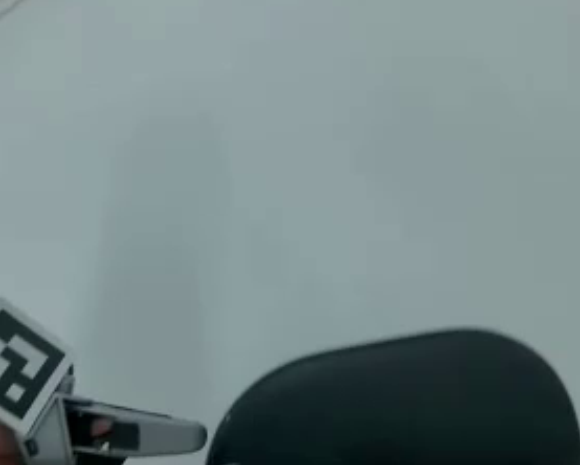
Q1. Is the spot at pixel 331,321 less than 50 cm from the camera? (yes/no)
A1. yes

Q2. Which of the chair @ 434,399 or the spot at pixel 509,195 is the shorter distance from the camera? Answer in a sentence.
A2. Checking the chair @ 434,399 against the spot at pixel 509,195, the one with less depth is the chair @ 434,399.

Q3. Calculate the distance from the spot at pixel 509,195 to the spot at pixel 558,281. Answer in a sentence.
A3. From the spot at pixel 509,195 to the spot at pixel 558,281 it is 12.2 cm.

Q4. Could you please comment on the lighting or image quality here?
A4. The light is dim and soft with faint shadows, and the image looks slightly blurry.

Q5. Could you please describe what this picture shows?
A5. A dark, rounded object that looks like the top of a chair stands against a plain pale background, with a gripper finger and a black-and-white square marker at the lower left.

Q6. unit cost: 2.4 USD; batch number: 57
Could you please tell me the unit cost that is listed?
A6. The listed unit cost is 2.4 USD.

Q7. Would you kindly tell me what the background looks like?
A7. A plain, pale grey surface.

